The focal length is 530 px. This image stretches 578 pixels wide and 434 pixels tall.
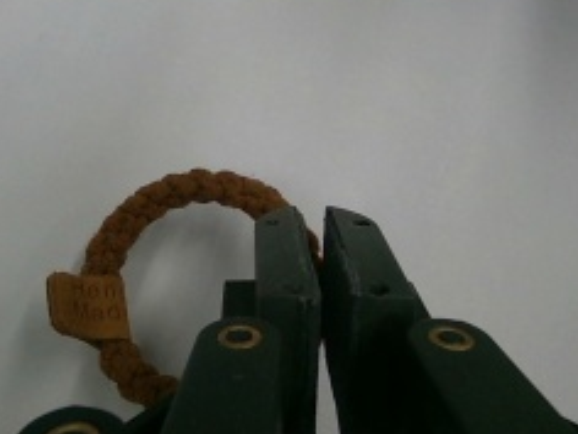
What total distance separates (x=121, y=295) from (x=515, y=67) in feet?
0.459

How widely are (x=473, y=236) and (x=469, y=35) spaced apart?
68 mm

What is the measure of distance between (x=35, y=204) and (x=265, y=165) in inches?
2.36

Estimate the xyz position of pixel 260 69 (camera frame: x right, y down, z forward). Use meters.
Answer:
(-0.008, -0.043, 0.155)

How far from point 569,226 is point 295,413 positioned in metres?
0.108

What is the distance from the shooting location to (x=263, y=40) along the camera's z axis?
0.522 feet

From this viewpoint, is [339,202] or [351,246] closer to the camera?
[351,246]

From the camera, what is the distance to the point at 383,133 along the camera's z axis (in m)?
0.153

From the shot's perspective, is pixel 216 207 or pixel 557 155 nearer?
pixel 216 207

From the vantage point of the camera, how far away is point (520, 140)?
15.9cm

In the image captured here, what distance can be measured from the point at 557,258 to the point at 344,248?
0.083 m

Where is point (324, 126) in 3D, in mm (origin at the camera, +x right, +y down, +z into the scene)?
(10, -26, 151)

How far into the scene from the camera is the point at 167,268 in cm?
13.0

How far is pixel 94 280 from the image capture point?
9.1 centimetres

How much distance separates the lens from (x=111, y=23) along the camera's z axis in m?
0.154

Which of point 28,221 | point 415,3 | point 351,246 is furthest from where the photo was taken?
point 415,3

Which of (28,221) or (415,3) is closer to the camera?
(28,221)

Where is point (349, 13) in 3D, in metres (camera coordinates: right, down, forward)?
(0.019, -0.064, 0.168)

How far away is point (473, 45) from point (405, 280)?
0.379ft

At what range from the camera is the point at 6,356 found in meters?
0.117

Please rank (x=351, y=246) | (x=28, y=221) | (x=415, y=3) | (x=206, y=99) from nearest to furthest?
(x=351, y=246) → (x=28, y=221) → (x=206, y=99) → (x=415, y=3)

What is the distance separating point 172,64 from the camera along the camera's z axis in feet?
0.497

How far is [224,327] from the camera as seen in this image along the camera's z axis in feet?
0.242
